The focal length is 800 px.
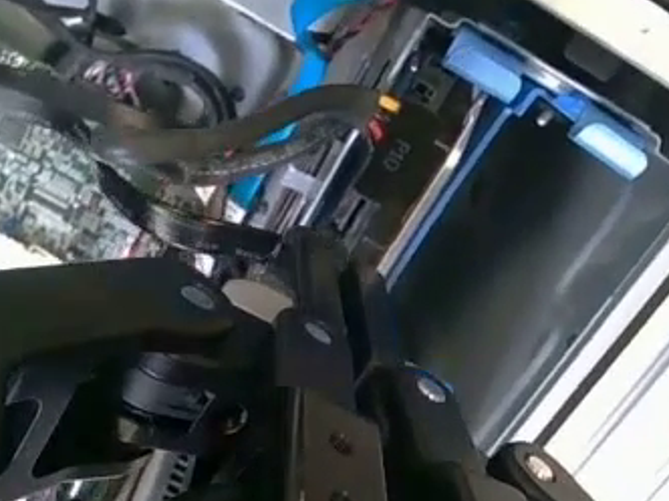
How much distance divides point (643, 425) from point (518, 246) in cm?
16.4

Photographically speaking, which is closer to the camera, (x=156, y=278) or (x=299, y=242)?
(x=156, y=278)

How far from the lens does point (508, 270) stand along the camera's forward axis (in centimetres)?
25.3

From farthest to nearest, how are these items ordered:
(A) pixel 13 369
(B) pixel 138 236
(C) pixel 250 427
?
(B) pixel 138 236, (C) pixel 250 427, (A) pixel 13 369

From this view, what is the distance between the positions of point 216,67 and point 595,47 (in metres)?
0.180

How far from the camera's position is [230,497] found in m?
0.087

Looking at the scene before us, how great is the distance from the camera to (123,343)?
0.098 meters

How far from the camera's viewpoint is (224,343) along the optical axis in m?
0.112

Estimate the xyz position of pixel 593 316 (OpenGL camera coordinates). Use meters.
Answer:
(0.061, -0.016, -0.190)

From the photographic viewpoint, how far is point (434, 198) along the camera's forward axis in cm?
19.2

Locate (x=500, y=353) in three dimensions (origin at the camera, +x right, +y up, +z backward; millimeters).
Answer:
(47, -29, -227)

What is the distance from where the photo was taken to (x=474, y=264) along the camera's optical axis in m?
0.284

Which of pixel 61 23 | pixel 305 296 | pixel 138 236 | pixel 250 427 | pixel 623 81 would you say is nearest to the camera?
pixel 250 427

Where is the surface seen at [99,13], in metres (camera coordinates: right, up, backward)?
(-0.089, 0.090, -0.306)

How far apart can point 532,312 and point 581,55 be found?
0.079 metres

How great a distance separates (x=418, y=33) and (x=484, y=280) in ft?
0.377

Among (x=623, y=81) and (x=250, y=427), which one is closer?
(x=250, y=427)

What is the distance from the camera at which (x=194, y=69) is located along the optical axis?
30.5cm

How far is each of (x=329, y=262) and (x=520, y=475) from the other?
5.6cm

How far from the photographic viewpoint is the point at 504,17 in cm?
17.3

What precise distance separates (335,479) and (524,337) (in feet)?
0.464

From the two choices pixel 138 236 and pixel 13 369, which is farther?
pixel 138 236

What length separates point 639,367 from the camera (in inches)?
14.22
